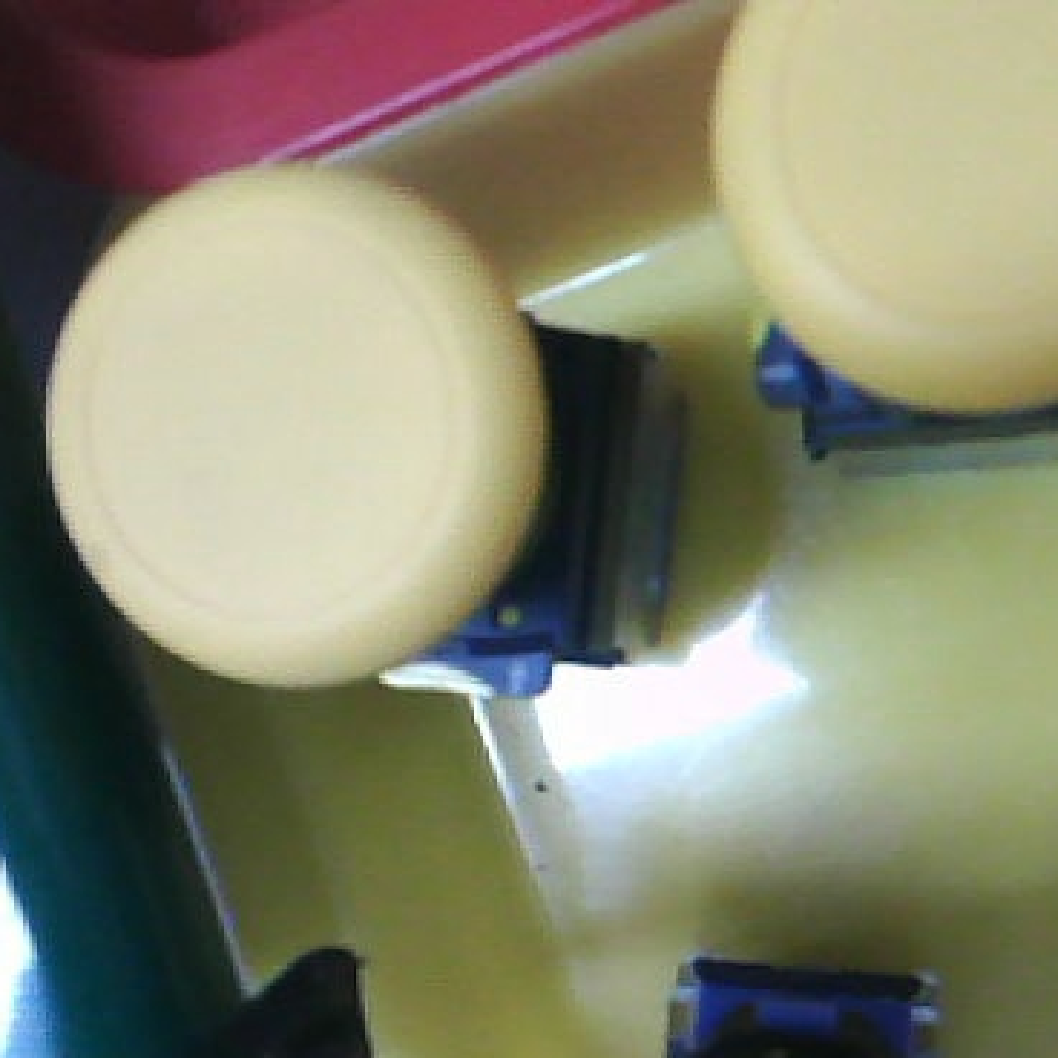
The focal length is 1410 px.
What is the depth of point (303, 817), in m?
0.155
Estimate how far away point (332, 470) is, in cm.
10.5
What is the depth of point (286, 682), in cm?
10.9
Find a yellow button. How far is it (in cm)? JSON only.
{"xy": [300, 395], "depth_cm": 10.5}
